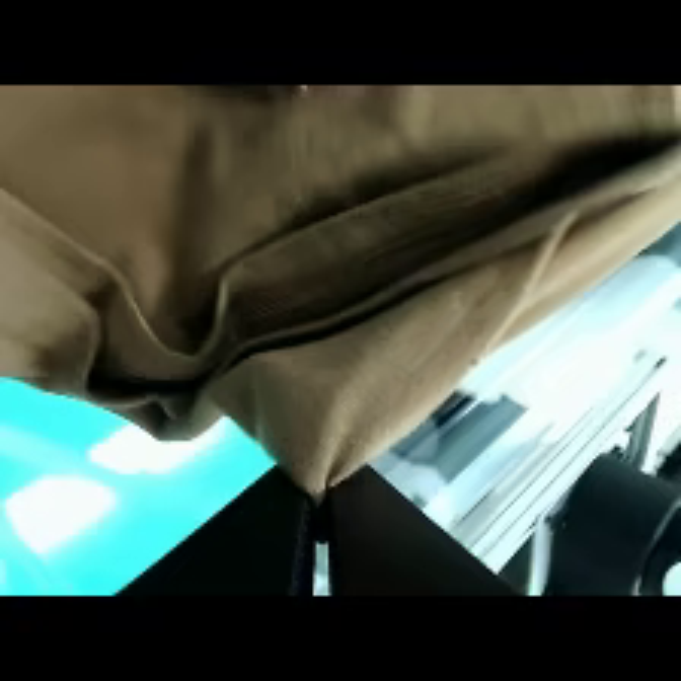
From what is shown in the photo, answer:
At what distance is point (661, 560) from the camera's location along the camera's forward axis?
1.805 feet

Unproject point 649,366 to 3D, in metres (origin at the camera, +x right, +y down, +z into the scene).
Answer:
(0.306, 0.013, 0.674)

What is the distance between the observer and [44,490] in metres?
0.286

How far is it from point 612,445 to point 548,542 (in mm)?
107

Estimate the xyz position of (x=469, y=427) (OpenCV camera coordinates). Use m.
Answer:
(0.103, 0.051, 0.494)

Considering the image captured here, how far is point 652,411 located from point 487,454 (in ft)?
0.894

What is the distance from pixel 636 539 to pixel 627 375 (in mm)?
157

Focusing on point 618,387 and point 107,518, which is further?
point 618,387

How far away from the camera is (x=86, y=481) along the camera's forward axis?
0.981 ft

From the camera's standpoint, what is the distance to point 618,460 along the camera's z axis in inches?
24.02

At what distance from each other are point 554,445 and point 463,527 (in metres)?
0.108

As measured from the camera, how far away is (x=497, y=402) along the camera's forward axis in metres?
0.510

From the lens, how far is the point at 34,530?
29.1 centimetres

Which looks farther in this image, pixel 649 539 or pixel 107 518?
pixel 649 539

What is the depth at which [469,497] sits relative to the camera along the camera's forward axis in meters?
0.500

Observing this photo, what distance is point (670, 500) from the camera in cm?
56.0

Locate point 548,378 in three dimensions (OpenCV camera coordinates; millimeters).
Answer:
(170, 19, 536)

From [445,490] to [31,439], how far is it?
11.08 inches

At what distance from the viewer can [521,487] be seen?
0.562 meters

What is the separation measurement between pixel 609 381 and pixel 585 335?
0.074 meters
